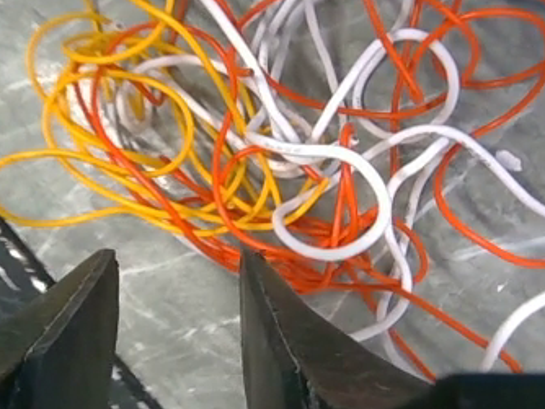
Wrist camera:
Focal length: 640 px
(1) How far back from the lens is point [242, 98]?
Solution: 18.7 centimetres
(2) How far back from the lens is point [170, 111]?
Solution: 20.2 centimetres
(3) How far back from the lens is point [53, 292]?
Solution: 11.2 centimetres
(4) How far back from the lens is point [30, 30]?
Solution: 20.5 centimetres
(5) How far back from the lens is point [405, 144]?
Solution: 19.6 centimetres
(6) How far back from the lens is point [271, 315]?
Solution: 10.3 centimetres
